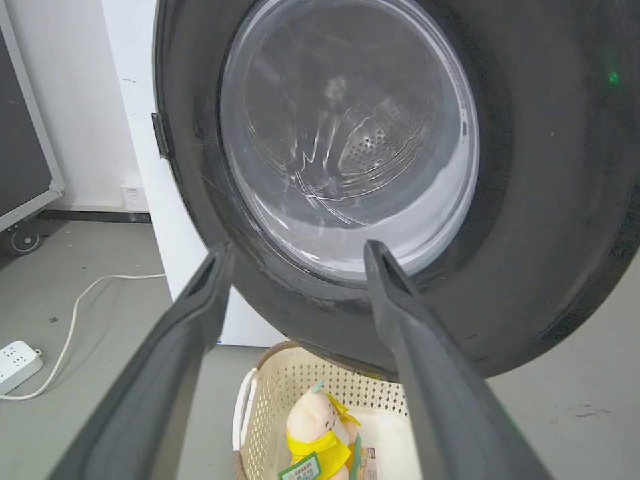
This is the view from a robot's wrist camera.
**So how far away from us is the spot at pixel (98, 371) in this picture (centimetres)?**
64.8

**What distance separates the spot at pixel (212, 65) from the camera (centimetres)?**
38.3

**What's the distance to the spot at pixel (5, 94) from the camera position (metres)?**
0.824

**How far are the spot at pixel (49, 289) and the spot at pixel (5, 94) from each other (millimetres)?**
561

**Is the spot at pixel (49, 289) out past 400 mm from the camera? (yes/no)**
yes

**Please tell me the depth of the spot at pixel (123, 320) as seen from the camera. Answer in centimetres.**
76.8

